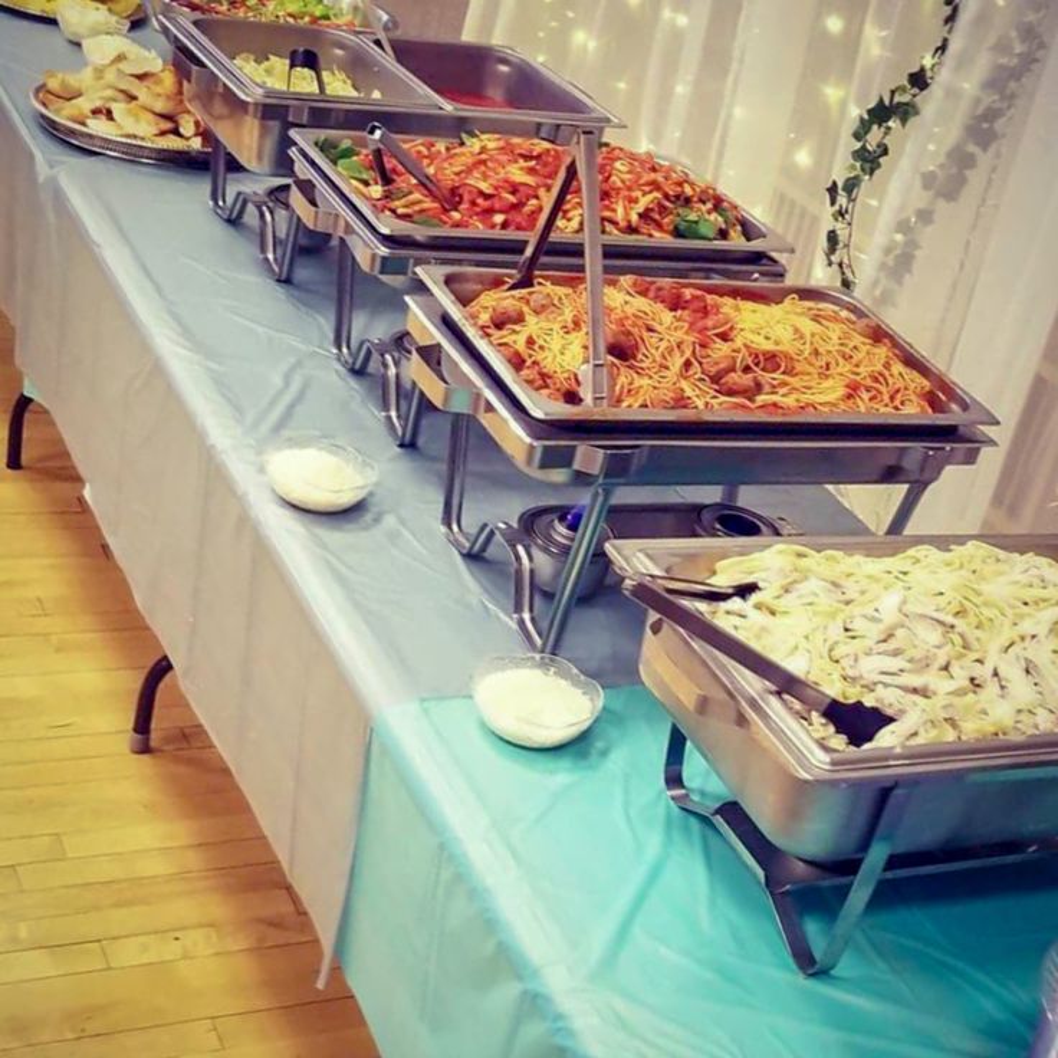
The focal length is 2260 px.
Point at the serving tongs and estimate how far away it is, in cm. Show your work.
Location: (592, 256)
Endpoints: (578, 132), (590, 406)
Apparent size = √((590 − 578)² + (406 − 132)²) = 274 px
Real size ≈ 24.3 cm
Depth = focal length × real size / apparent size = 2260 × 24.3 / 274 = 200.4 cm
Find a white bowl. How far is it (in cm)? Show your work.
Location: (534, 712)
Endpoints: (470, 692), (598, 713)
Apparent size = √((598 − 470)² + (713 − 692)²) = 130 px
Real size ≈ 10.9 cm
Depth = focal length × real size / apparent size = 2260 × 10.9 / 130 = 189.5 cm
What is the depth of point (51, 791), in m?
2.552
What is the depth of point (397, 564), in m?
2.108
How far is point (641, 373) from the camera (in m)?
2.069
